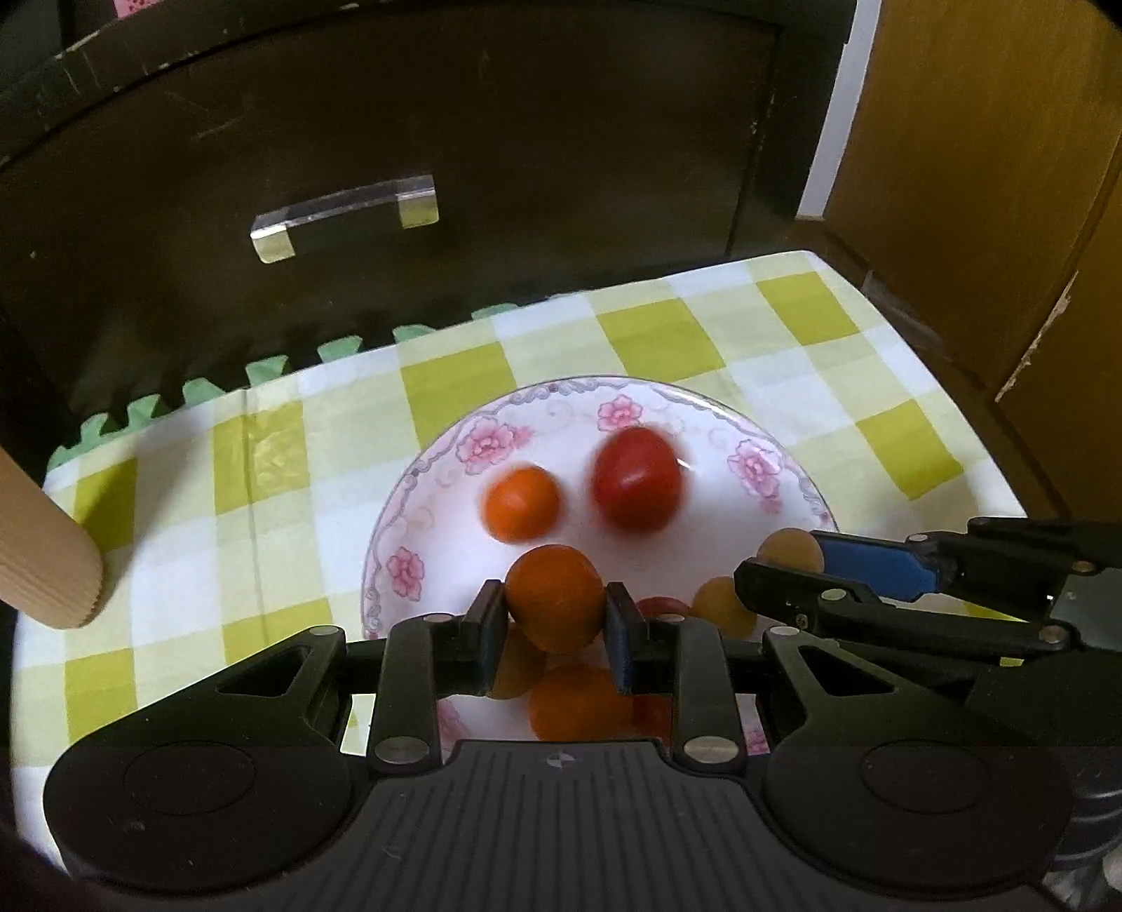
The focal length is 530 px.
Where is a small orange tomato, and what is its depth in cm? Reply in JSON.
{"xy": [522, 504], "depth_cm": 20.1}
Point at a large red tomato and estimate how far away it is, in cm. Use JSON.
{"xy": [637, 479], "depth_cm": 20.2}
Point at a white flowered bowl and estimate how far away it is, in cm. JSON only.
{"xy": [435, 478], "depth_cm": 19.9}
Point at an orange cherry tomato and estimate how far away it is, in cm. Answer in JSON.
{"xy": [553, 593], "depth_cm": 13.8}
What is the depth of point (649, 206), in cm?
26.5
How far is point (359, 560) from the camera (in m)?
0.211
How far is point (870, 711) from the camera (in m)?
0.062
